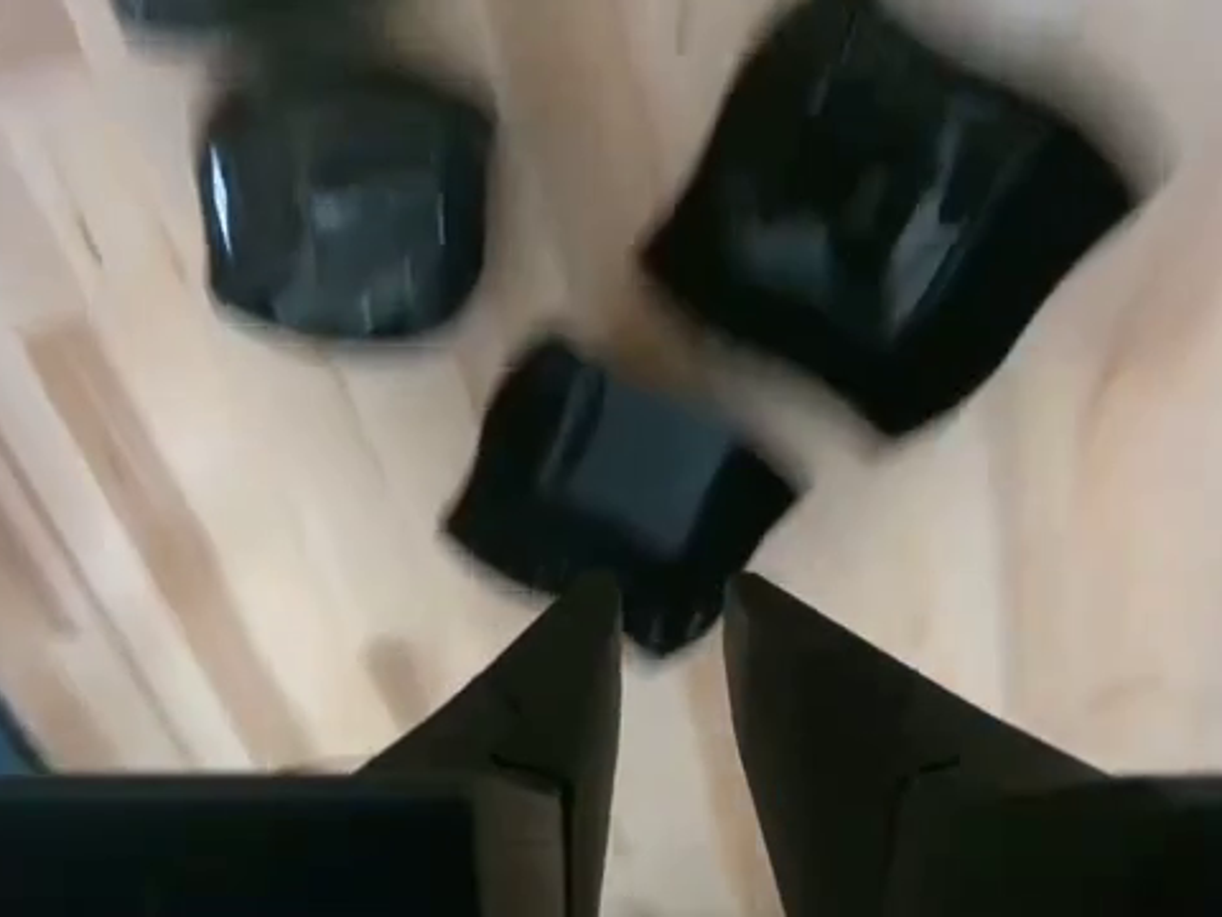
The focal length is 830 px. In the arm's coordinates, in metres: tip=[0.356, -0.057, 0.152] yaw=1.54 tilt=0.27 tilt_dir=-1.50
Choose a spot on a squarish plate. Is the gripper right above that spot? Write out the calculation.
Squarish plate: at (619, 485)
Spot straight below the gripper: (765, 346)
Offset right in the image ≈ -0.038 m
Offset up in the image ≈ -0.042 m
Image right, in the arm's axes = (cos(yaw), sin(yaw)) = (cos(1.54), sin(1.54)) = (0.031, 1.000)
Image up, in the arm's axes = (-sin(yaw), cos(yaw)) = (-1.000, 0.031)
Move = offset right × image right + offset up × image up = -0.038 × (0.031, 1.000) + (-0.042) × (-1.000, 0.031) = (0.041, -0.039) m
New position = tip + move = (0.356, -0.057) + (0.041, -0.039) = (0.397, -0.096) m
Distance to move = √(0.041² + (-0.039)²) = 0.057 m
Lined up (within 0.02 m)? 0.057 ≥ 0.02, so no
